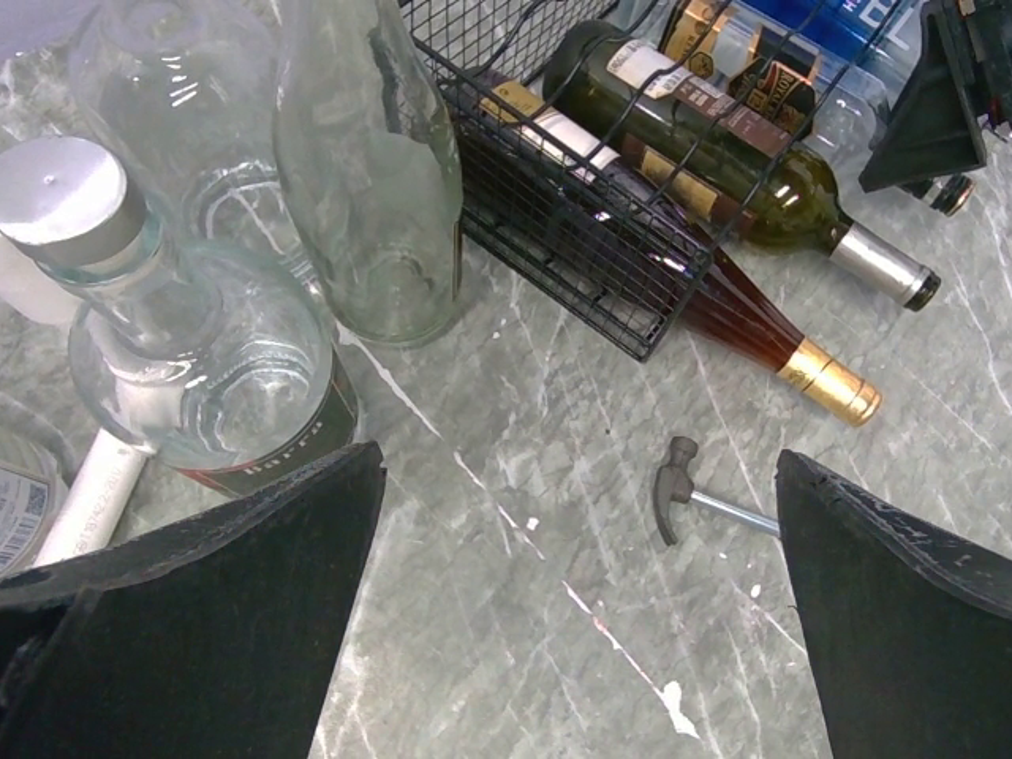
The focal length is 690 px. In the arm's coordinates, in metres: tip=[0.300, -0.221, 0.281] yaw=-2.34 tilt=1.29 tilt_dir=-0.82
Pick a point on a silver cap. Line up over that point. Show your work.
Silver cap: at (60, 196)
Spot straight below the gripper: (507, 591)
Offset right in the image ≈ -0.131 m
Offset up in the image ≈ 0.066 m
Image right, in the arm's axes = (cos(yaw), sin(yaw)) = (cos(-2.34), sin(-2.34)) = (-0.696, -0.718)
Image up, in the arm's axes = (-sin(yaw), cos(yaw)) = (0.718, -0.696)
Move = offset right × image right + offset up × image up = -0.131 × (-0.696, -0.718) + 0.066 × (0.718, -0.696) = (0.139, 0.048) m
Target = tip + move = (0.300, -0.221) + (0.139, 0.048) = (0.439, -0.173) m
Length of the move = √(0.139² + 0.048²) = 0.147 m
Already lined up (within 0.02 m)? 0.147 ≥ 0.02, so no
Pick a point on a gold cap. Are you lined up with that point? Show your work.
Gold cap: at (815, 372)
Spot straight below the gripper: (507, 591)
Offset right in the image ≈ 0.175 m
Offset up in the image ≈ 0.129 m
Image right, in the arm's axes = (cos(yaw), sin(yaw)) = (cos(-2.34), sin(-2.34)) = (-0.696, -0.718)
Image up, in the arm's axes = (-sin(yaw), cos(yaw)) = (0.718, -0.696)
Move = offset right × image right + offset up × image up = 0.175 × (-0.696, -0.718) + 0.129 × (0.718, -0.696) = (-0.029, -0.215) m
Target = tip + move = (0.300, -0.221) + (-0.029, -0.215) = (0.271, -0.436) m
Length of the move = √((-0.029)² + (-0.215)²) = 0.217 m
Lined up (within 0.02 m)? 0.217 ≥ 0.02, so no
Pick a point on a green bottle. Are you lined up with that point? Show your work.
Green bottle: at (604, 64)
Spot straight below the gripper: (507, 591)
Offset right in the image ≈ 0.035 m
Offset up in the image ≈ 0.318 m
Image right, in the arm's axes = (cos(yaw), sin(yaw)) = (cos(-2.34), sin(-2.34)) = (-0.696, -0.718)
Image up, in the arm's axes = (-sin(yaw), cos(yaw)) = (0.718, -0.696)
Move = offset right × image right + offset up × image up = 0.035 × (-0.696, -0.718) + 0.318 × (0.718, -0.696) = (0.204, -0.246) m
Target = tip + move = (0.300, -0.221) + (0.204, -0.246) = (0.504, -0.467) m
Length of the move = √(0.204² + (-0.246)²) = 0.320 m
Lined up (within 0.02 m)? 0.320 ≥ 0.02, so no
